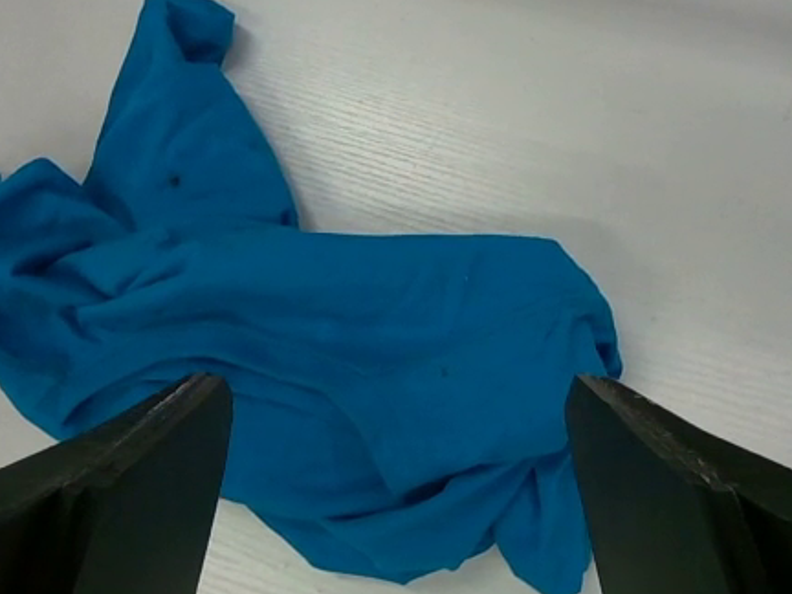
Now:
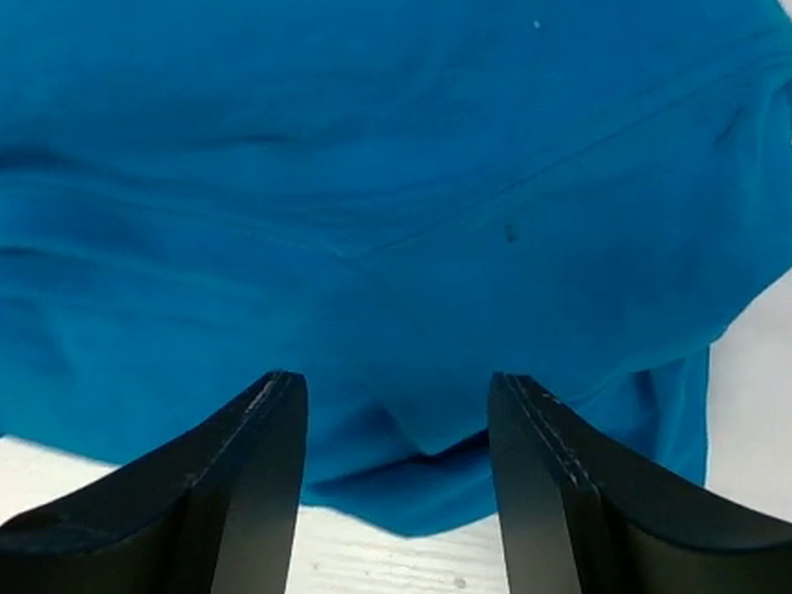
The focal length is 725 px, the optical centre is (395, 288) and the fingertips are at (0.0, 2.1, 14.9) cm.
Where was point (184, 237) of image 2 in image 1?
[288, 359]
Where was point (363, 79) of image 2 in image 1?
[383, 294]
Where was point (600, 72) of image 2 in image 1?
[494, 301]
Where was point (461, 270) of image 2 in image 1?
[419, 387]
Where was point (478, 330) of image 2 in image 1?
[425, 417]
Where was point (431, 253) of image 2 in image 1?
[406, 378]
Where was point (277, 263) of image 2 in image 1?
[332, 375]
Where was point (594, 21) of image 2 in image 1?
[493, 279]
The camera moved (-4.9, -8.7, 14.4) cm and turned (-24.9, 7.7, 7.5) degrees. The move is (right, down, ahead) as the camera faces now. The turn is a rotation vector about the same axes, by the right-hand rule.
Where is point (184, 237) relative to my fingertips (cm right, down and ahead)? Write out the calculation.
Match in image 1: (288, 359)
Lens distortion: small
Corrected for the turn = (288, 359) rotated by (24.9, -7.7, -7.5) degrees = (166, 54)
Shift in y = 54 - 237 = -183 px
Pixels from centre = 54 - 288 = -234 px
Depth = (focal length × move down - pixels from centre × move ahead) / shift = (725 × (-8.7) - (-234) × 14.4) / (-183) = (-6307.5 - (-3369.6)) / (-183) = -2937.9 / (-183) = 16.1 cm
Right of the camera = (x - centre x) × depth / focal length = (184 - 395) × 16.1 / 725 = -4.7 cm
Down from the camera = (y - centre y) × depth / focal length = (237 - 288) × 16.1 / 725 = -1.1 cm
Offset = (right, down, depth) - fingertips = (-4.7, -1.1, 16.1) - (0.0, 2.1, 14.9) = (-4.7, -3.2, 1.2) cm
Between the fingers? no
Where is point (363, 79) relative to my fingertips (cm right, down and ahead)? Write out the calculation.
Match in image 1: (383, 294)
Lens distortion: small
Corrected for the turn = (383, 294) rotated by (24.9, -7.7, -7.5) degrees = (256, -34)
Shift in y = -34 - 79 = -113 px
Pixels from centre = -34 - 288 = -322 px
Depth = (focal length × move down - pixels from centre × move ahead) / shift = (725 × (-8.7) - (-322) × 14.4) / (-113) = (-6307.5 - (-4636.8)) / (-113) = -1670.7 / (-113) = 14.8 cm
Right of the camera = (x - centre x) × depth / focal length = (363 - 395) × 14.8 / 725 = -0.7 cm
Down from the camera = (y - centre y) × depth / focal length = (79 - 288) × 14.8 / 725 = -4.3 cm
Offset = (right, down, depth) - fingertips = (-0.7, -4.3, 14.8) - (0.0, 2.1, 14.9) = (-0.7, -6.4, -0.1) cm
Between the fingers? no
